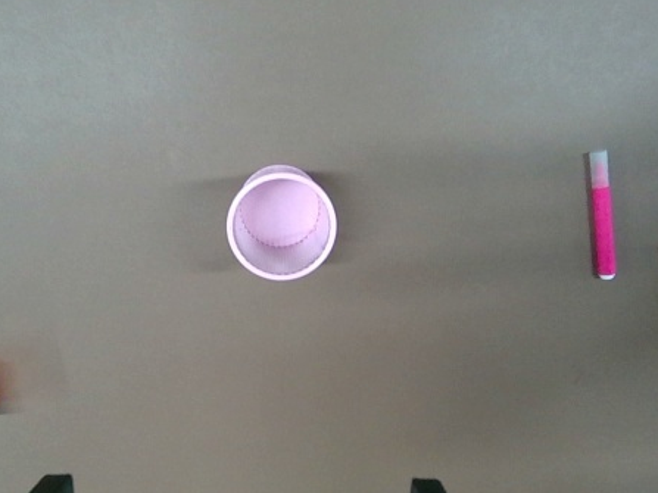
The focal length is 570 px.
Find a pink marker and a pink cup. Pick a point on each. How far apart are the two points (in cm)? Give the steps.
Pink marker: pixel (605, 259), depth ≈ 57.5 cm
Pink cup: pixel (281, 215), depth ≈ 55.6 cm
Offset in the image plane ≈ 33.1 cm
Depth offset = 57.5 − 55.6 = 1.9 cm
Distance = √(offset in the image plane² + depth offset²) = √(33.1² + 1.9²) = 33.2 cm
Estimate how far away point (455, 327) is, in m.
0.605
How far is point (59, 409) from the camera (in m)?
0.629
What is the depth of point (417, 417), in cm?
63.8
